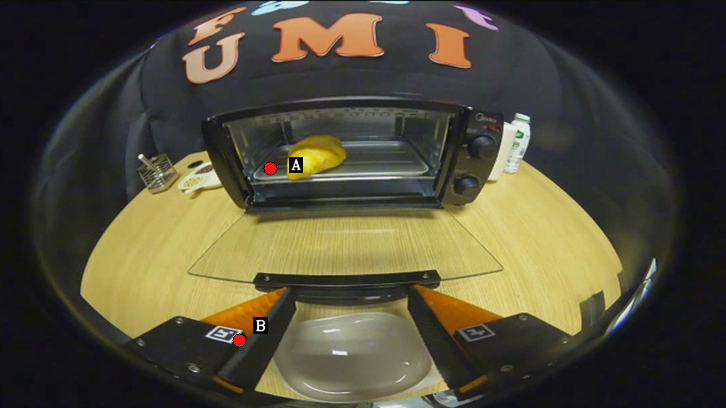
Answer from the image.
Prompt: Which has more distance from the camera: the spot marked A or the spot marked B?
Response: spot marked A

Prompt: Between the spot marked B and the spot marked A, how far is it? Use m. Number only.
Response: 0.281

